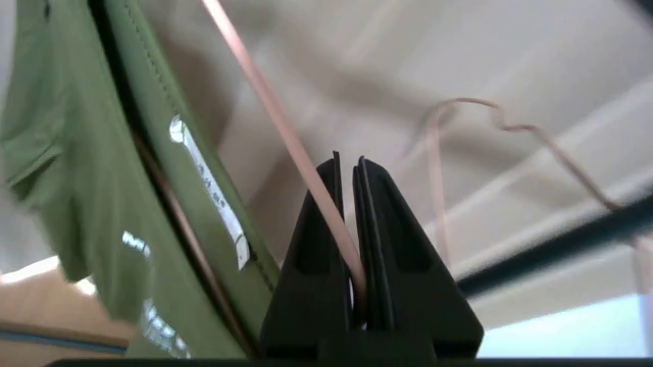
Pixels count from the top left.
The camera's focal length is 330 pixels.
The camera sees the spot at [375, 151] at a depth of 53.5 cm.
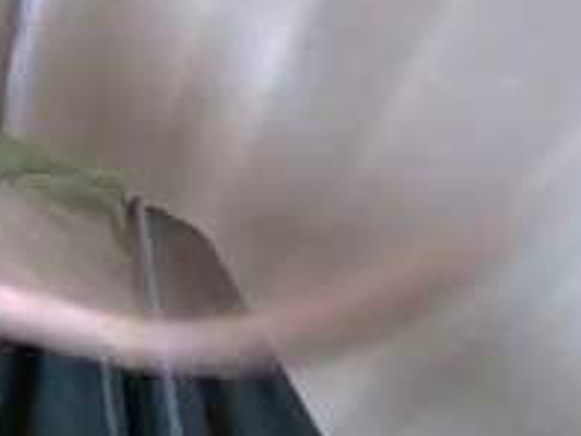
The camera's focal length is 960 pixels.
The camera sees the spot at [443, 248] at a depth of 81.9 cm.
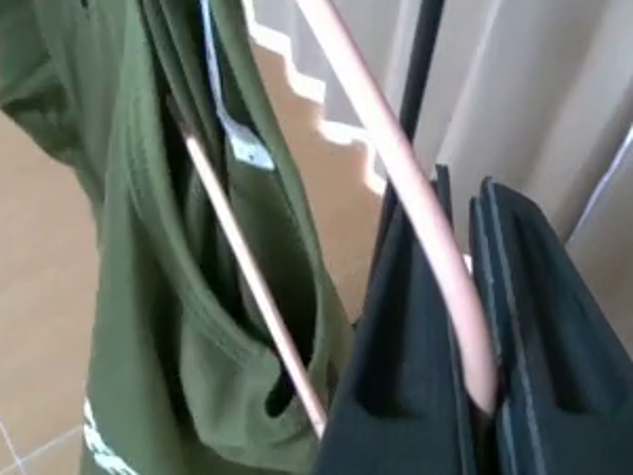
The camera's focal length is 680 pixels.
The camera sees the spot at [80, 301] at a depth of 120.9 cm.
